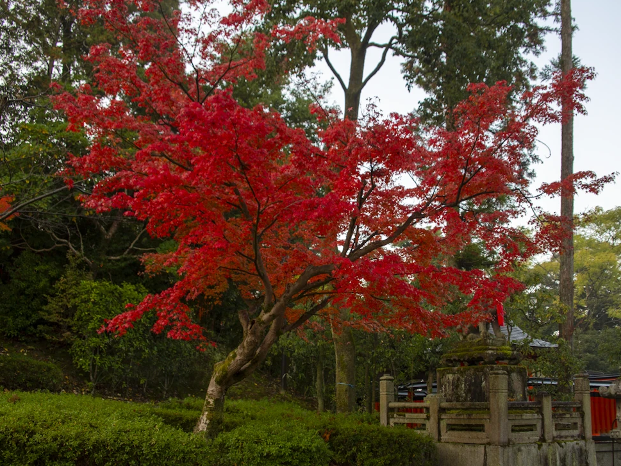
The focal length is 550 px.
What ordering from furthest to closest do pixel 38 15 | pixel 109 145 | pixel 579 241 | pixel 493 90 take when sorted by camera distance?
pixel 579 241
pixel 38 15
pixel 109 145
pixel 493 90

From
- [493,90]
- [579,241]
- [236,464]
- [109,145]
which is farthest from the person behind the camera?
[579,241]

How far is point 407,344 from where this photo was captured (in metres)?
16.7

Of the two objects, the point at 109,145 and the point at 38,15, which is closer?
the point at 109,145

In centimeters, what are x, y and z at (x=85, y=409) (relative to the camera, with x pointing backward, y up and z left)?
(-797, -247, 314)

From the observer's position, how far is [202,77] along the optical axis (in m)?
8.96

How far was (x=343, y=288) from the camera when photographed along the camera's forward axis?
8499 millimetres

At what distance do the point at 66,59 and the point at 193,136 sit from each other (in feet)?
51.9

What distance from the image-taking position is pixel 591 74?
26.5 feet

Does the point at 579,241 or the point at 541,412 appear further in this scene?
the point at 579,241

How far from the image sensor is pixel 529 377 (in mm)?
15460

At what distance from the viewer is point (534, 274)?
19630 millimetres

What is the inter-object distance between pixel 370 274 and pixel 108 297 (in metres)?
10.4

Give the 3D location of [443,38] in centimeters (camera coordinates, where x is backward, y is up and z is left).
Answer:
(-1516, 536, -367)

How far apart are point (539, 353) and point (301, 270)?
8.77m

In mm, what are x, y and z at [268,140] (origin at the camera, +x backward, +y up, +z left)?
(-7937, 1316, 582)

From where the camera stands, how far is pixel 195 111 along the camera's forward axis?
7097 mm

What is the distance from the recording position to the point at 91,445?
602cm

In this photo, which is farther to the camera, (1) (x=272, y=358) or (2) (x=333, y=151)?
(1) (x=272, y=358)

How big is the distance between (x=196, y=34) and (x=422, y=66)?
10.1 metres

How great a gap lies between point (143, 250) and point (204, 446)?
523 inches

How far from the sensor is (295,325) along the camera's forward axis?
9.07m

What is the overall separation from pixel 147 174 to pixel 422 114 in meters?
10.6
